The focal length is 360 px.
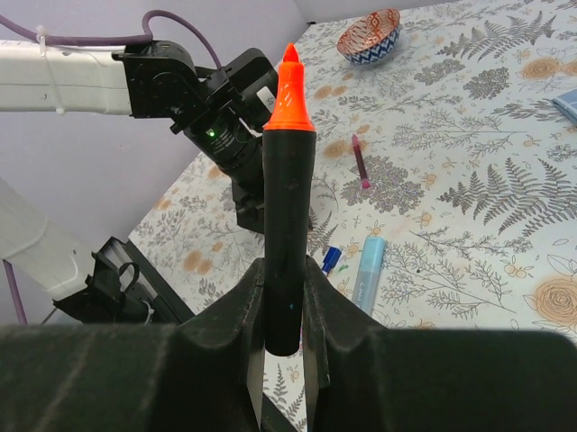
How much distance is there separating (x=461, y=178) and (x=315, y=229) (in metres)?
0.193

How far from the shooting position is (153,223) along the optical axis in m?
0.752

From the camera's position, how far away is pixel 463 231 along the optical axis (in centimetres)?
37.7

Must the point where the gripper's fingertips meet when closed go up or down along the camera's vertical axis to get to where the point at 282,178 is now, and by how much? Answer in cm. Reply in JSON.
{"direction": "up", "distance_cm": 3.1}

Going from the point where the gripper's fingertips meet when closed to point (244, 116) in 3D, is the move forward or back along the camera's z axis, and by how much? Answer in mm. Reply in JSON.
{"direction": "forward", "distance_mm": 229}

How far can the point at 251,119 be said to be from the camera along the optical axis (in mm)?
380

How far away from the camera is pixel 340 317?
8.5cm

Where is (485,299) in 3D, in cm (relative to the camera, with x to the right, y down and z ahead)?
(18.4, 7.4, 32.8)

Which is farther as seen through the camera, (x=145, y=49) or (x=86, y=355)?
(x=145, y=49)

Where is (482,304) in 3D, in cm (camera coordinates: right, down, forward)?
(18.1, 7.9, 32.7)

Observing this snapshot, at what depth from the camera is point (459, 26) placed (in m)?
0.583

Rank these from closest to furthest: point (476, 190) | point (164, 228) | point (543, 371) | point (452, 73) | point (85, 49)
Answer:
point (543, 371) < point (85, 49) < point (476, 190) < point (452, 73) < point (164, 228)

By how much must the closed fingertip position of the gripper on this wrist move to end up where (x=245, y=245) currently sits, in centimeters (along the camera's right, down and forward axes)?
(-6.6, 2.0, 40.4)

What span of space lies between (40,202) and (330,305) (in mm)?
786

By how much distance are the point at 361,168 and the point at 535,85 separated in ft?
0.770

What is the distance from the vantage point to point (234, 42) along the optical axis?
0.838 meters

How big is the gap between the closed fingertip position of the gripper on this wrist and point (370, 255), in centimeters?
27.0

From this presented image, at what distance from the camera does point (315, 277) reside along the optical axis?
0.116 metres

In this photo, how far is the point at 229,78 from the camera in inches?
14.03

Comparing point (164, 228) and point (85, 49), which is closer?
point (85, 49)

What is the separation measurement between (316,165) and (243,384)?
0.524 m

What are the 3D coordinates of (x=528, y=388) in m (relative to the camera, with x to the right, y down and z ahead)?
(0.021, 0.015, 0.031)

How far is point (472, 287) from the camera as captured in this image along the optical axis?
340 millimetres

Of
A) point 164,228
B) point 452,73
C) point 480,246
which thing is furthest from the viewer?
point 164,228

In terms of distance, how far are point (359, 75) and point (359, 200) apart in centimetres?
30.4

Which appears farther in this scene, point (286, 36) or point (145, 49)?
point (286, 36)

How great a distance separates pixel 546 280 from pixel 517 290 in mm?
25
